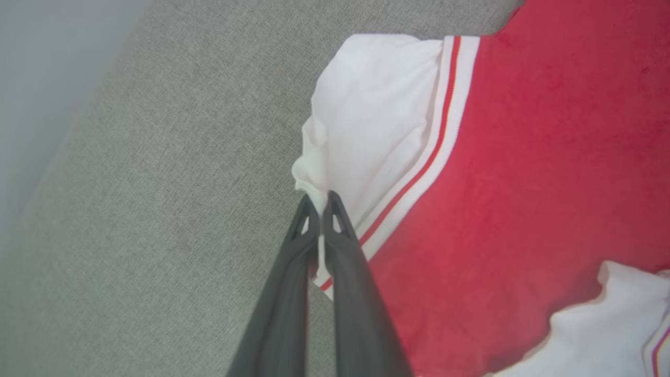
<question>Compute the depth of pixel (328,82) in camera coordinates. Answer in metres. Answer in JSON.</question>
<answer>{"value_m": 0.152}</answer>
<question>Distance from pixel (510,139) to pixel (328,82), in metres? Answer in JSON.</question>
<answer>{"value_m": 0.111}</answer>
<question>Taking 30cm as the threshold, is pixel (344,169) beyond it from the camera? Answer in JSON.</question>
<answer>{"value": false}</answer>
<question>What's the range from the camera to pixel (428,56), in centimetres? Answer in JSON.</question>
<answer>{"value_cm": 14.9}</answer>
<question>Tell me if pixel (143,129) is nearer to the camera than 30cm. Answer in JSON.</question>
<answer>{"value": true}</answer>
